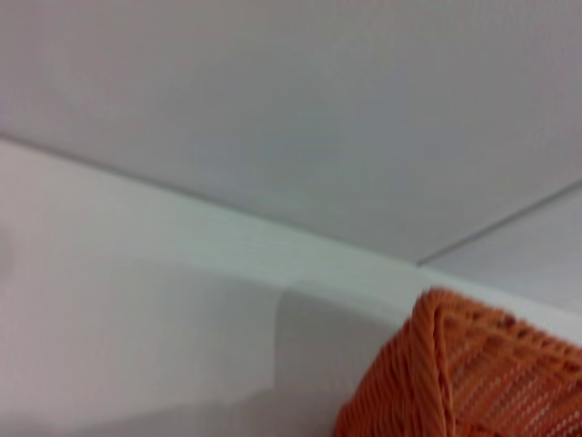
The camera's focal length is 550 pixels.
Out of the surface at 183,45 and the surface at 301,127, which is closer in?
=> the surface at 183,45
From this vantage point, how far off is the surface at 167,92, in centimeters?
=> 28.5 centimetres
How far off is the surface at 218,39 from whoever took this picture, in centimeters?
=> 25.0 centimetres
